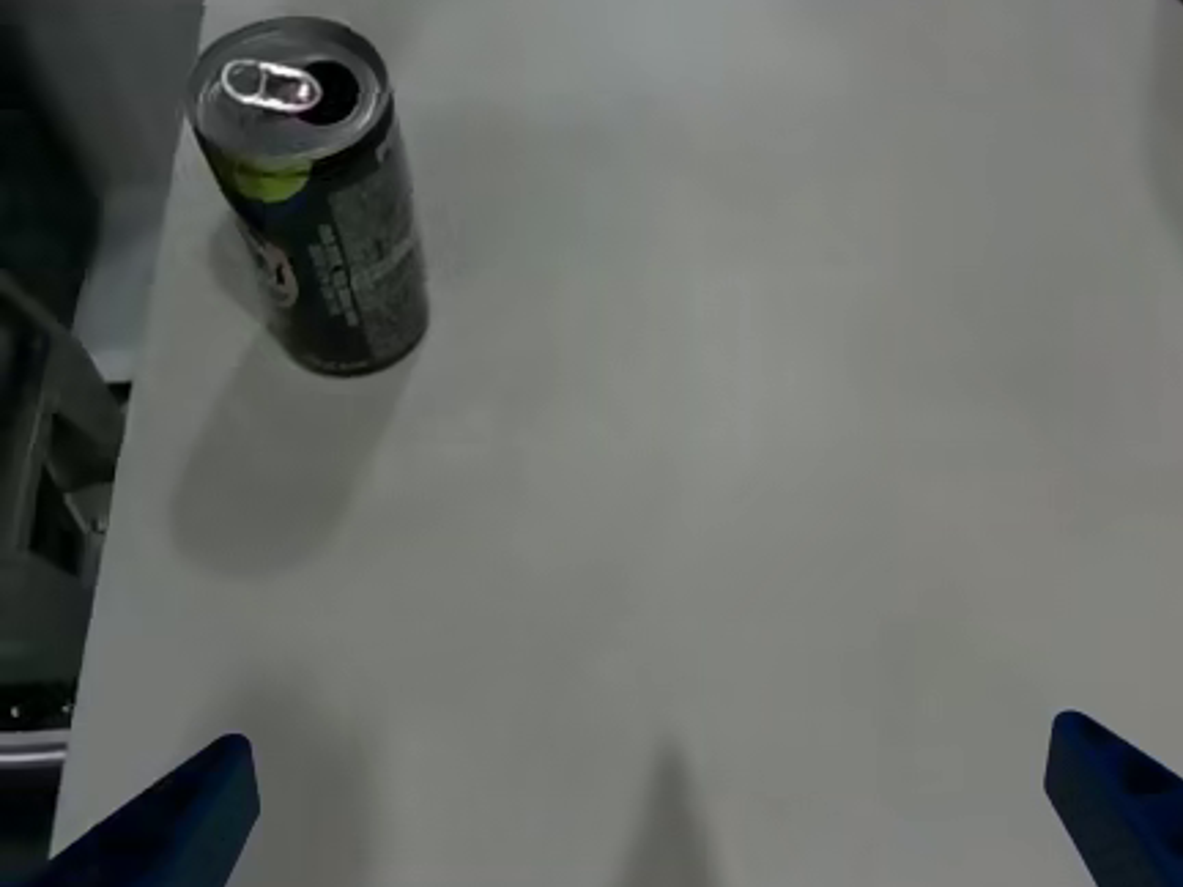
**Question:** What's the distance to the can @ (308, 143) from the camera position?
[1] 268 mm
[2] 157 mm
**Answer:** 1

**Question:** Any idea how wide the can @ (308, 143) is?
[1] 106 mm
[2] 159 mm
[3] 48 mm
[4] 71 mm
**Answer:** 3

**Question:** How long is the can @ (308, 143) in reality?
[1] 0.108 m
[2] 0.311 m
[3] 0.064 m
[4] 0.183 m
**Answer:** 1

